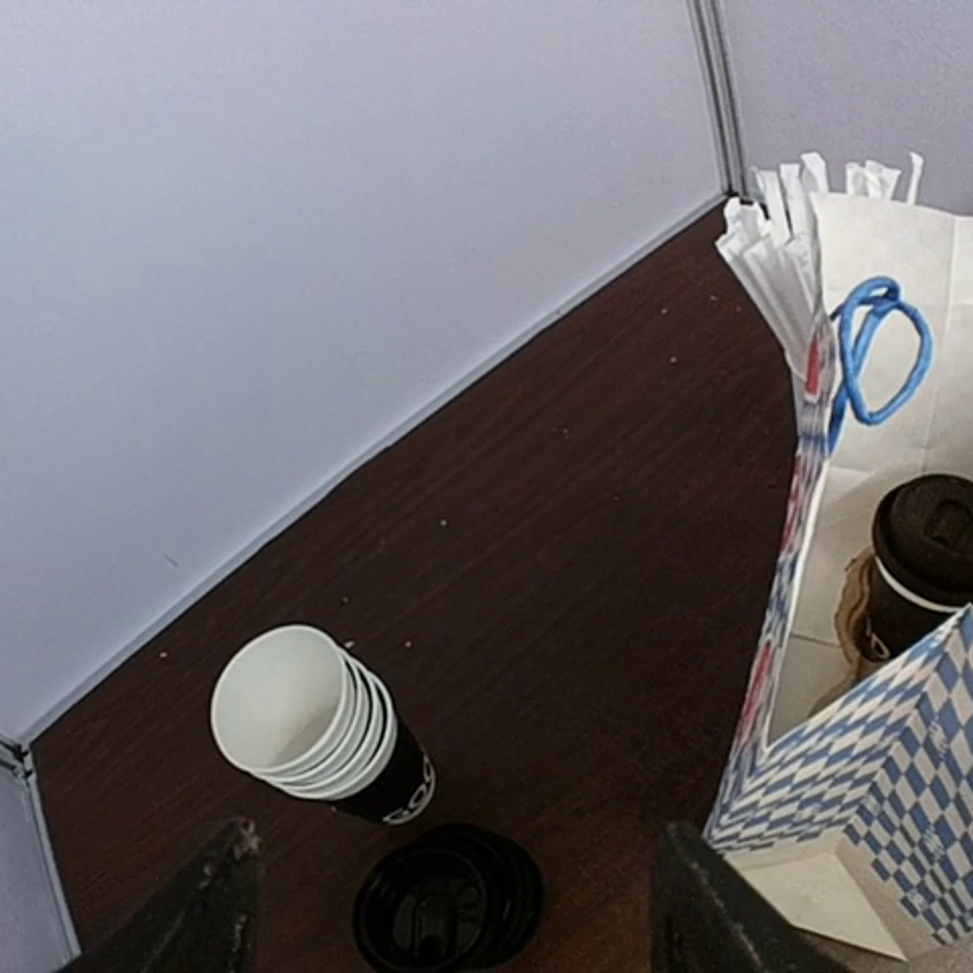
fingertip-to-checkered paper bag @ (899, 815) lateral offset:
Right 17 centimetres.
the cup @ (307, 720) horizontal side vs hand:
Left.
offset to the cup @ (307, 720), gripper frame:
Left 8 centimetres / down 17 centimetres / forward 22 centimetres.
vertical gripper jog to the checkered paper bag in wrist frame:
Down 11 centimetres.
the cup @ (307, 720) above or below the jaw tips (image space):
Above.
